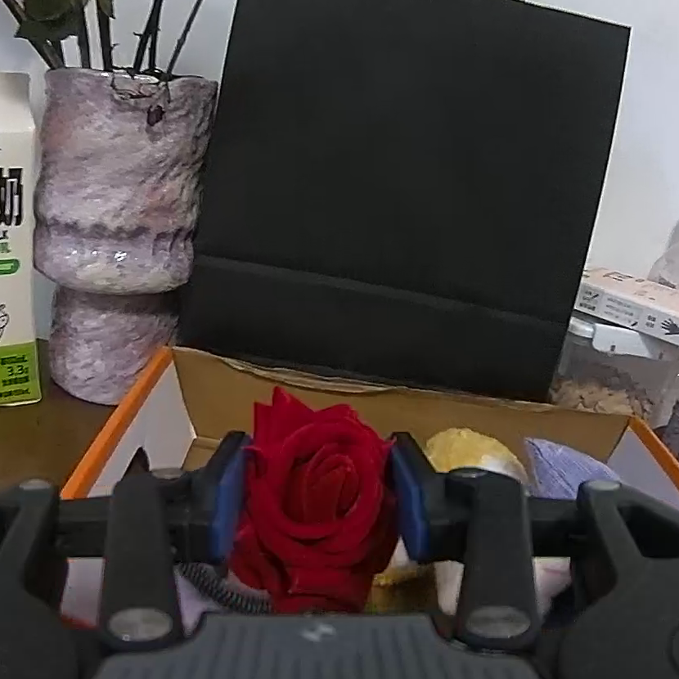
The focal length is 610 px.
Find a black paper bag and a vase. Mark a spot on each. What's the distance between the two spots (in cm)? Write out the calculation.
Black paper bag: at (408, 151), depth ≈ 36.6 cm
Vase: at (122, 141), depth ≈ 35.9 cm
Difference in the image plane ≈ 17.8 cm
Depth difference = 36.6 - 35.9 = 0.7 cm
Total distance = √(difference in the image plane² + depth difference²) = √(17.8² + 0.7²) = 17.8 cm
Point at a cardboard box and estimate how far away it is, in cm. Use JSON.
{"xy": [191, 395], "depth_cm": 39.1}
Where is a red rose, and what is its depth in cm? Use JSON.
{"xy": [317, 528], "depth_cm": 12.7}
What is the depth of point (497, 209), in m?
0.37
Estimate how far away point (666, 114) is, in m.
0.45
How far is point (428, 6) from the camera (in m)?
0.34
